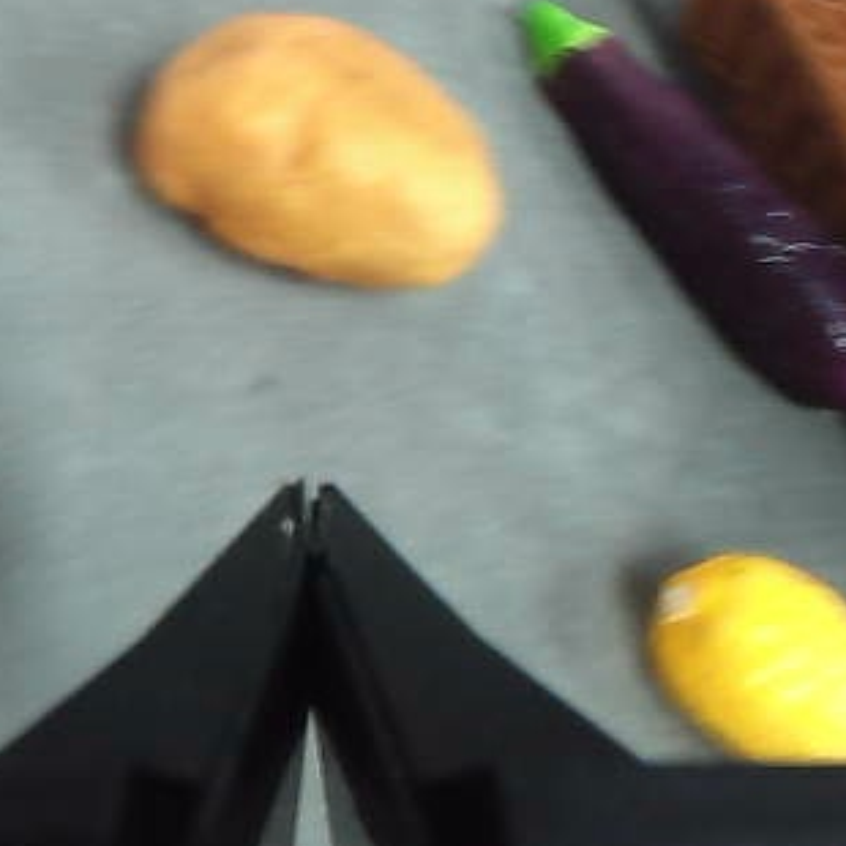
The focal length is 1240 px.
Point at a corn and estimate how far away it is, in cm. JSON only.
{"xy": [803, 664], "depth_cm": 29.6}
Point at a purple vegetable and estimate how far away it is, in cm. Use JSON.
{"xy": [727, 216], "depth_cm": 38.0}
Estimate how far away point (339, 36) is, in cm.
30.9
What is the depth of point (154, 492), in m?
0.279
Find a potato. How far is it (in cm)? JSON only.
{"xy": [323, 148], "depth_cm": 28.7}
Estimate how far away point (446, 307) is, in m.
0.352
